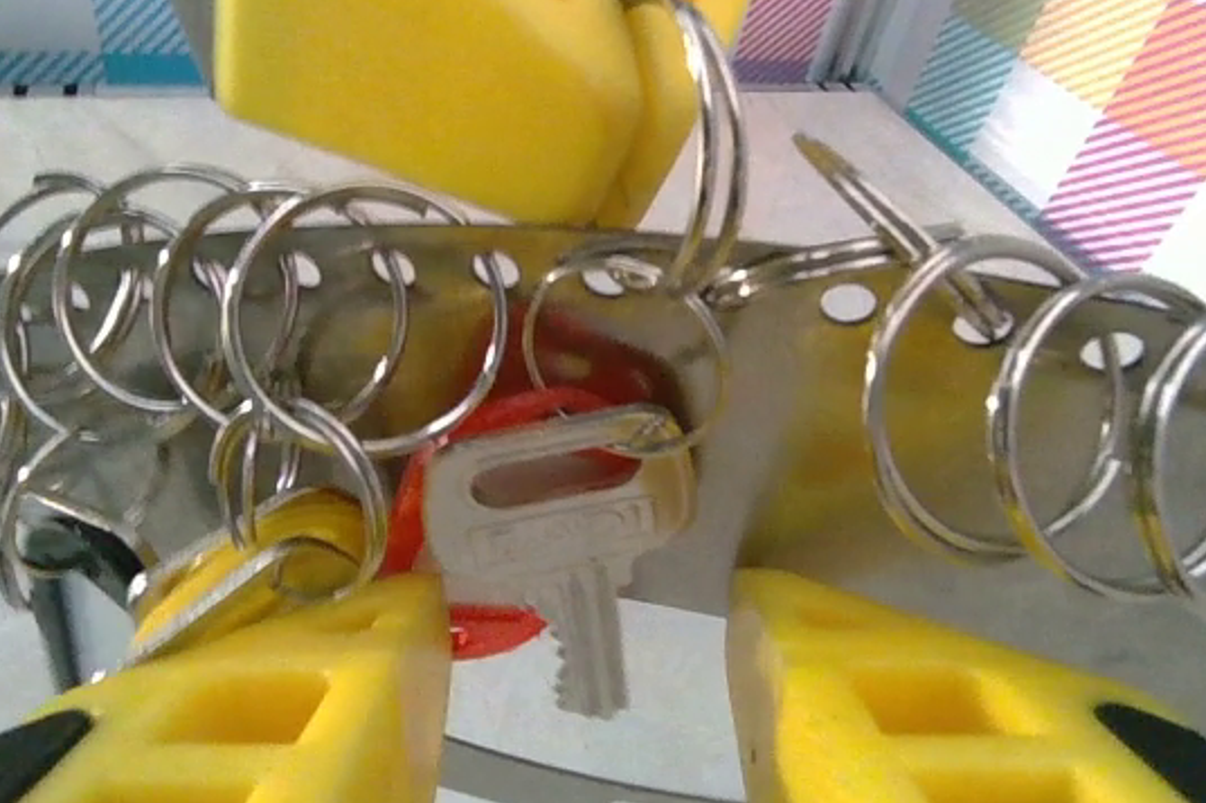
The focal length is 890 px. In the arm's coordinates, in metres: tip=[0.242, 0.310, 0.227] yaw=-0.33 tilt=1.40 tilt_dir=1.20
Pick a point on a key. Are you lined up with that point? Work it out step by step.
Key: at (543, 518)
Going straight down, the gripper lands at: (588, 617)
Error right in the picture ≈ -0.007 m
Error up in the picture ≈ 0.000 m
Picture right, in the arm's axes = (cos(yaw), sin(yaw)) = (cos(-0.33), sin(-0.33)) = (0.946, -0.324)
Picture up, in the arm's axes = (-sin(yaw), cos(yaw)) = (0.324, 0.946)
Move = error right × picture right + error up × picture up = -0.007 × (0.946, -0.324) + 0.000 × (0.324, 0.946) = (-0.007, 0.002) m
Target = tip + move = (0.242, 0.310) + (-0.007, 0.002) = (0.235, 0.312) m
Distance to move = √((-0.007)² + 0.002²) = 0.007 m
Lined up (within 0.02 m)? 0.007 < 0.02, so yes
